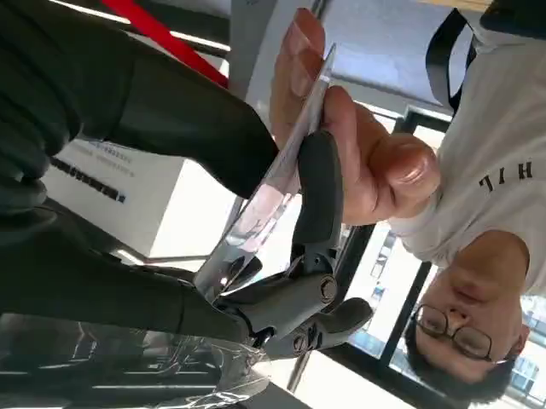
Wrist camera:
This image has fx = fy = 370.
Operator: For the log: distance between the spot at [234, 58] and the spot at [114, 201]?
Options: 4.1 meters | 1.6 meters | 2.6 meters | 6.6 meters
Robot: 2.6 meters
Operator: Estimate the distance from the camera to the spot at [142, 163].
Options: 15.5 meters | 1.5 meters | 3.3 meters | 7.1 meters
Robot: 3.3 meters
Operator: Length of the straight line joining the spot at [421, 121] and the spot at [142, 163]?
Options: 2.4 meters | 1.1 meters
Robot: 2.4 meters
Operator: how far away is the spot at [65, 204] from the camera in this shot
Options: 7.2 meters | 3.6 meters
Robot: 3.6 meters
Operator: How far does the spot at [152, 257] lie from the point of view of this shot?
Options: 1.5 meters | 3.2 meters
Robot: 3.2 meters
Operator: The spot at [234, 58] — depth?
Options: 0.8 meters | 1.2 meters
Robot: 1.2 meters
